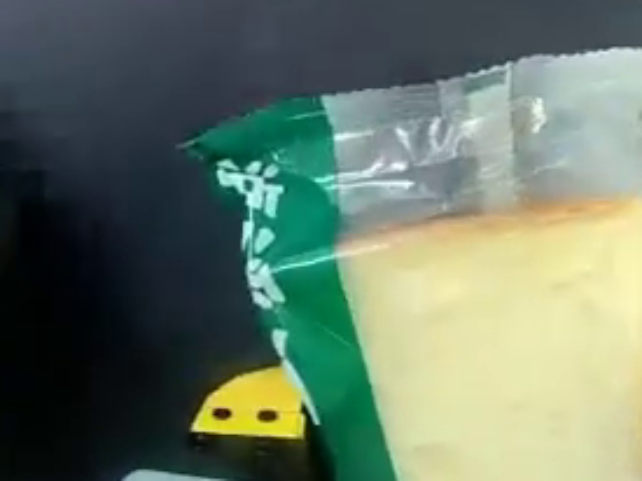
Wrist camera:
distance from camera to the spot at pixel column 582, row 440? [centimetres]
7.7 centimetres
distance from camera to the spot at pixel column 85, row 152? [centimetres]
16.1 centimetres
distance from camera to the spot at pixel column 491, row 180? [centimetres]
8.2 centimetres
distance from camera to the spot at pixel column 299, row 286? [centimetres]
8.7 centimetres
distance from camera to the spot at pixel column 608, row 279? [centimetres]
7.4 centimetres
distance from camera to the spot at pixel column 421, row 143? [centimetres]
8.5 centimetres
